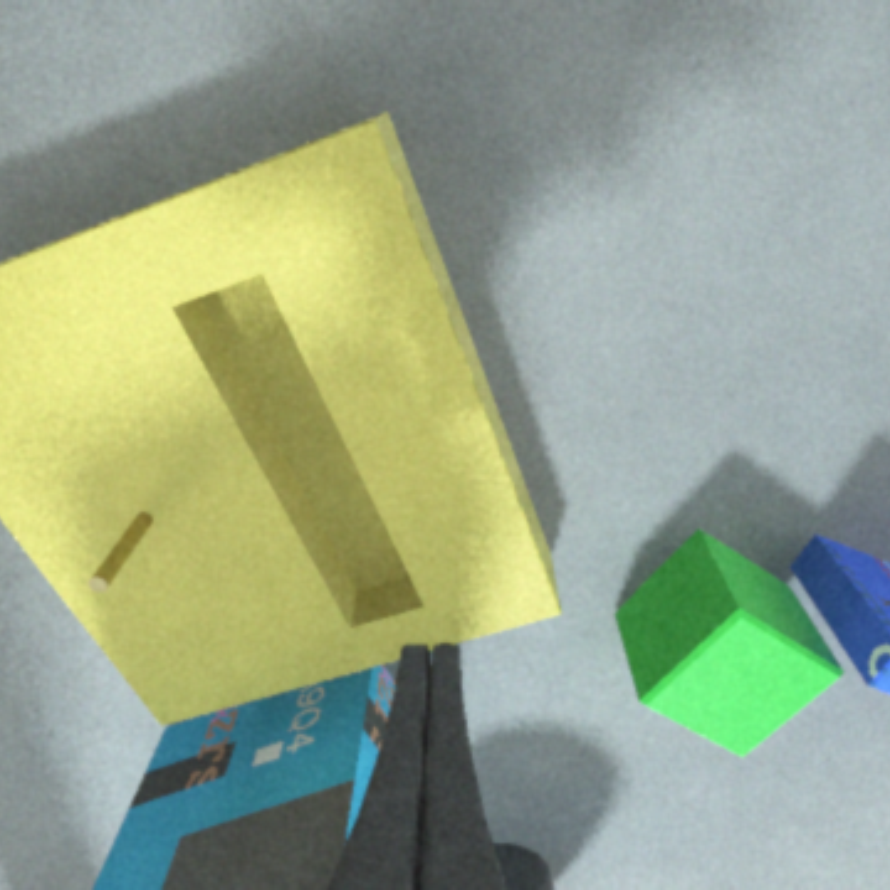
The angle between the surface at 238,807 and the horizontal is 90 deg.
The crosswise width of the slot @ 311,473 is 2 cm.
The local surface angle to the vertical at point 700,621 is 0 deg.
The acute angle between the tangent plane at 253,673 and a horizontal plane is 0 deg.
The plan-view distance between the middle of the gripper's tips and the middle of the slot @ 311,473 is 3 cm.
